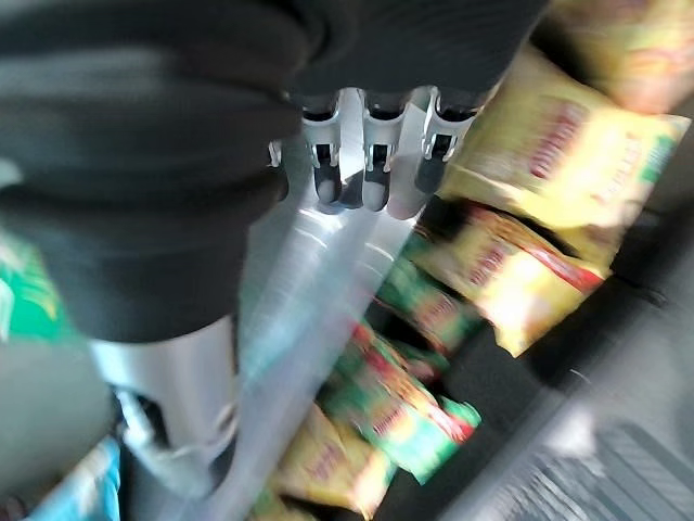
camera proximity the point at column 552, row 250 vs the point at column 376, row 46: The point at column 376, row 46.
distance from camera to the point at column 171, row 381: 0.072 m.
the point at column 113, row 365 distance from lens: 0.069 m.
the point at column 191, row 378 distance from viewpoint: 0.073 m.
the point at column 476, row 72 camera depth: 0.075 m.
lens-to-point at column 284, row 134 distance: 0.063 m.
